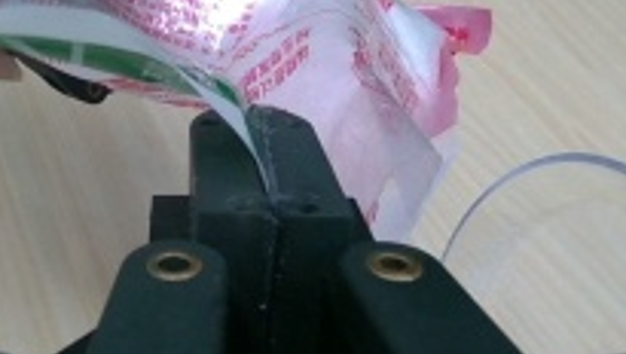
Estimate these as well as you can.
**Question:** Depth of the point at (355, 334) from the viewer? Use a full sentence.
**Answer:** The point at (355, 334) lies at roughly 0.073 m from the camera.

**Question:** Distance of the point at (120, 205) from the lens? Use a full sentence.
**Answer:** The camera sees the point at (120, 205) at a depth of 0.302 m.

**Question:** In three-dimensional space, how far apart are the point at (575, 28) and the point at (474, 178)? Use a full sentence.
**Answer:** A string stretched from the point at (575, 28) to the point at (474, 178) would measure 0.182 m.

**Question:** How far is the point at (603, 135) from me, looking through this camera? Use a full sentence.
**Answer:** The point at (603, 135) is at a depth of 0.437 m.

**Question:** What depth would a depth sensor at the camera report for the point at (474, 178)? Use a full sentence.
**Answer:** The range from the camera to the point at (474, 178) is 0.382 m.

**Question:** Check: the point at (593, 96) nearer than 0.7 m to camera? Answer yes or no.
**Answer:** Yes.

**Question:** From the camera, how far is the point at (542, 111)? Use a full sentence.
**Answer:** The range from the camera to the point at (542, 111) is 0.433 m.

